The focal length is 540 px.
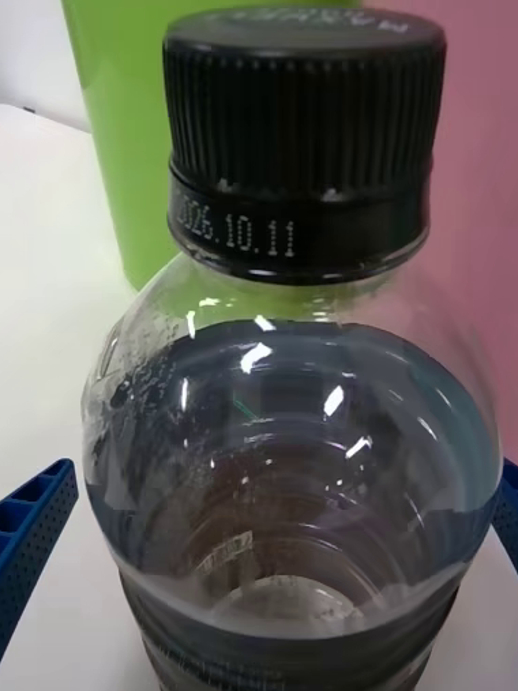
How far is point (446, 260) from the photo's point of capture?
0.178 meters

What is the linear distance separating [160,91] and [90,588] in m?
0.204

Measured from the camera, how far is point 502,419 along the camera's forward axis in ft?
0.670

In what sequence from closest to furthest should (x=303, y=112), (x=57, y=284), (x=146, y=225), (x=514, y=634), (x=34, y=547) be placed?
(x=303, y=112)
(x=34, y=547)
(x=514, y=634)
(x=146, y=225)
(x=57, y=284)

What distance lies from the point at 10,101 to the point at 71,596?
0.675 metres

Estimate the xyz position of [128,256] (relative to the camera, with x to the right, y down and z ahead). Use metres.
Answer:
(-0.079, -0.054, 0.327)

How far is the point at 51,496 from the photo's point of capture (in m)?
0.129

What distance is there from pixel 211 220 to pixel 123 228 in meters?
0.254

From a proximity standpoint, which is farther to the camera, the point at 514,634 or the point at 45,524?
the point at 514,634

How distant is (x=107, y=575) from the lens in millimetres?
200

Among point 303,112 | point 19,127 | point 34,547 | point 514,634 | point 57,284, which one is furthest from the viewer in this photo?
point 19,127

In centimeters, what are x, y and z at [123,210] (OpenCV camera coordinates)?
(-7.6, -7.6, 30.0)

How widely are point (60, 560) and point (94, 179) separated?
1.211 feet

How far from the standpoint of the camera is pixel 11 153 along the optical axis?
1.779ft

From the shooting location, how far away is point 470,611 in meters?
0.185

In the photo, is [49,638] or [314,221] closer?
[314,221]

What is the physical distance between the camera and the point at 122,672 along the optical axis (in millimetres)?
176

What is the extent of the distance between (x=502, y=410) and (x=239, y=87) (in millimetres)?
179

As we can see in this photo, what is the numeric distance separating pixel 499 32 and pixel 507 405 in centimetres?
12.8

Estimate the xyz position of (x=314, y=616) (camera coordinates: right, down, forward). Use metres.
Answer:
(0.008, 0.041, 0.082)

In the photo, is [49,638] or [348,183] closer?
[348,183]

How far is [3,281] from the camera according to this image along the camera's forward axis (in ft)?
1.163

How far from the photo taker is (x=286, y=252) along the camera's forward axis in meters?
0.072
